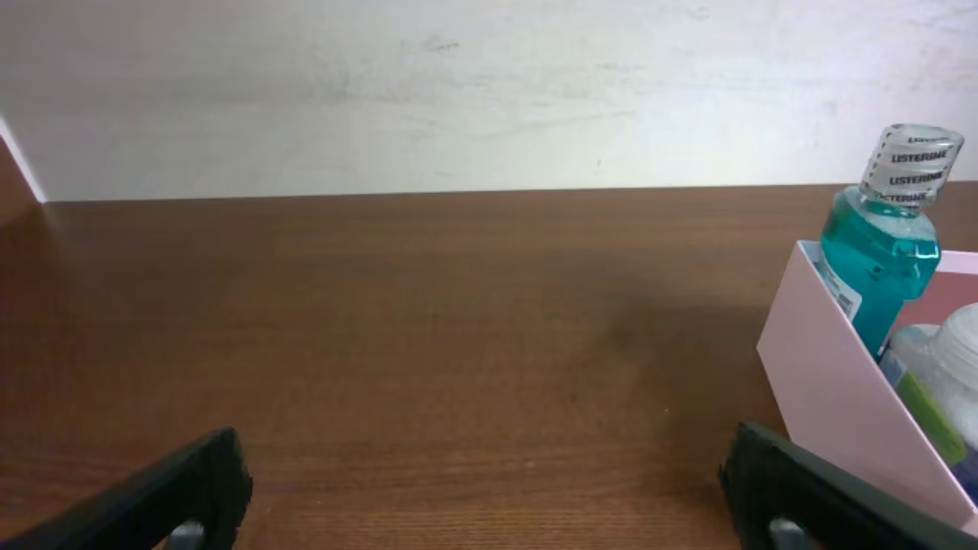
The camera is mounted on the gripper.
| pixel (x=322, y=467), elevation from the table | 0.00 m. |
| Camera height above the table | 0.25 m. |
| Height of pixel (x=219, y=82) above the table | 0.14 m. |
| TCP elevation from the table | 0.17 m. |
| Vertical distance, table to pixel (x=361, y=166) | 0.04 m. |
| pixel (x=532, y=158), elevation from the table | 0.04 m. |
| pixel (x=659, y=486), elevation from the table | 0.00 m. |
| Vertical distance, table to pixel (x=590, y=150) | 0.05 m. |
